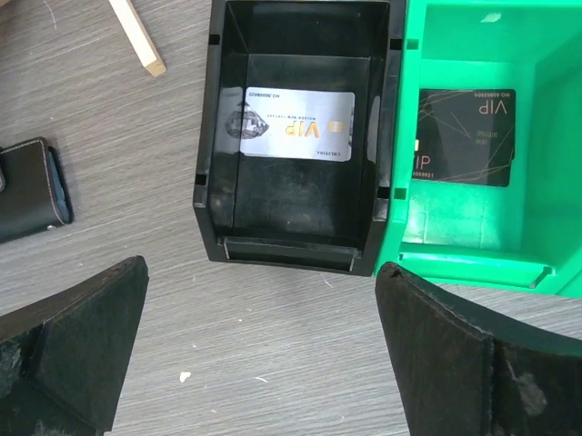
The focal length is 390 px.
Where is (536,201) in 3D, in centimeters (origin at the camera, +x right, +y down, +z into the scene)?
(17.4, -1.2, 28.9)

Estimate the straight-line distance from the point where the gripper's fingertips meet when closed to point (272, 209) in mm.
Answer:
170

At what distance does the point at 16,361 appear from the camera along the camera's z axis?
0.07 meters

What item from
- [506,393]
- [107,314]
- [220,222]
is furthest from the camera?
[220,222]

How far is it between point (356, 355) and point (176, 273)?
0.525 feet

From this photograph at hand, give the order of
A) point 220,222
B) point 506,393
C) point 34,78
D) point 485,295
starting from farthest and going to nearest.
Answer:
point 34,78 > point 485,295 > point 220,222 > point 506,393

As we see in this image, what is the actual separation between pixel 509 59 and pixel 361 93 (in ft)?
0.36

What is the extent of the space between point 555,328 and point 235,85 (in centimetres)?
29.9

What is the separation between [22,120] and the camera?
33.6cm

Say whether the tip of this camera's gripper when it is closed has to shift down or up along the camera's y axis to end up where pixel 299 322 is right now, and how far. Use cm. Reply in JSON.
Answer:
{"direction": "down", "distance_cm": 6.4}

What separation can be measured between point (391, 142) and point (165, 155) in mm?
187

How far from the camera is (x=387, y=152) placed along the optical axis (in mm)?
238

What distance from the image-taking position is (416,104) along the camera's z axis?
0.24m

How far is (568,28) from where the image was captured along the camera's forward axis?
0.839 feet

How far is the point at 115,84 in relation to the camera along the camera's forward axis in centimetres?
33.1

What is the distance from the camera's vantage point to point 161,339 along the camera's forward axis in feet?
1.06

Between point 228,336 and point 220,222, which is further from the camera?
point 228,336

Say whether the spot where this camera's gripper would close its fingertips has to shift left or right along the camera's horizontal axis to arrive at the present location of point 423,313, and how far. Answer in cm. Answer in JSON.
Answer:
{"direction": "right", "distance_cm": 4.8}

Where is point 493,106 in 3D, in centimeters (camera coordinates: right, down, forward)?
(15.3, -8.4, 30.7)

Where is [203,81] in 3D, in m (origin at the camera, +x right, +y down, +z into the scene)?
(-0.074, -0.115, 0.326)

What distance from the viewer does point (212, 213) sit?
0.26 m

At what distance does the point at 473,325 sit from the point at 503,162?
25.8cm

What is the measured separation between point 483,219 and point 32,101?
39.3 cm

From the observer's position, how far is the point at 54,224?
31.7 cm

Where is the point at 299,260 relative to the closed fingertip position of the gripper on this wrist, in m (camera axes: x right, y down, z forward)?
(0.018, 0.010, 0.132)

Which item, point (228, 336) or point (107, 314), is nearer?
point (107, 314)

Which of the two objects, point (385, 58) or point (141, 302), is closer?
point (141, 302)
